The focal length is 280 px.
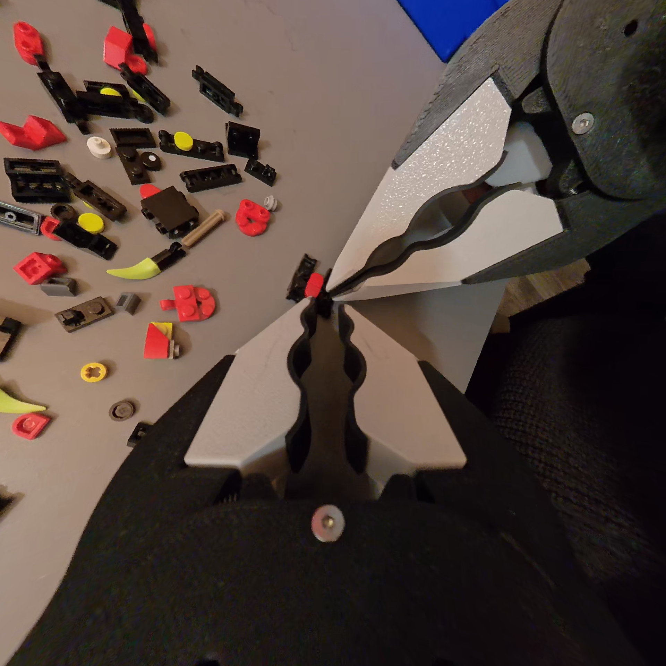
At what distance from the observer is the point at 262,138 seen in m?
0.162

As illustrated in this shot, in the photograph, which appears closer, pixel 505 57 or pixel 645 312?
pixel 505 57

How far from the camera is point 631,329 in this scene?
0.193 meters

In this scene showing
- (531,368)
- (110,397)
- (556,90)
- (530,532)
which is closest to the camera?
(530,532)

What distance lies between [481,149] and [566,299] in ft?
0.898

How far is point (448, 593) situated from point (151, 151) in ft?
0.614

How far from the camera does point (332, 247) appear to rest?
0.564ft

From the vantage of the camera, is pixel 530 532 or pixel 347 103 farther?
pixel 347 103

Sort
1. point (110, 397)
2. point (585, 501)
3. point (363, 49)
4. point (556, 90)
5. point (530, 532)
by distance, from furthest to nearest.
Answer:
point (363, 49) → point (585, 501) → point (110, 397) → point (556, 90) → point (530, 532)

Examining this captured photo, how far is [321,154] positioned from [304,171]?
0.020m

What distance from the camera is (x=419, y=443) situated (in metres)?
0.068

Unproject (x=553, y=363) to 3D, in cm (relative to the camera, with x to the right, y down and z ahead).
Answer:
(15.0, 2.0, 19.1)

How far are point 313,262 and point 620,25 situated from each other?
0.133 m

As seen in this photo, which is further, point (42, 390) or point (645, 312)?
point (645, 312)

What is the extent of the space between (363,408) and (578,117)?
0.393 ft

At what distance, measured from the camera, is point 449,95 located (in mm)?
100

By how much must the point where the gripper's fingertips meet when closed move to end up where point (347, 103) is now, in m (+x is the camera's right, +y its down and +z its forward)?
(0.010, -0.148, 0.045)

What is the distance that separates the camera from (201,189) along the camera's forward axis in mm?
140

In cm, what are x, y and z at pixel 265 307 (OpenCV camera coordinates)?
(-3.5, -1.3, 14.7)

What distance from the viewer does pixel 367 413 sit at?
0.076 m

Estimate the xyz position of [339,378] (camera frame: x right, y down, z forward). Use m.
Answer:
(0.004, 0.026, 0.159)

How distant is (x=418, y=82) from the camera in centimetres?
23.9

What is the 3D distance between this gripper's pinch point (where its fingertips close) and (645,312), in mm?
263

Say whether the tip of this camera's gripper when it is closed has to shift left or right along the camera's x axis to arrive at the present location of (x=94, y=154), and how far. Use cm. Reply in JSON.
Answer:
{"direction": "left", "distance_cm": 10.4}

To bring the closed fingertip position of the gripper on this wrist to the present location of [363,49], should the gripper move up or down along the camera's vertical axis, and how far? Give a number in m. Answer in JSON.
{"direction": "up", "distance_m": 0.202}

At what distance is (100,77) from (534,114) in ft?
0.607

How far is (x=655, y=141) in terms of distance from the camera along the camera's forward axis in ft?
0.301
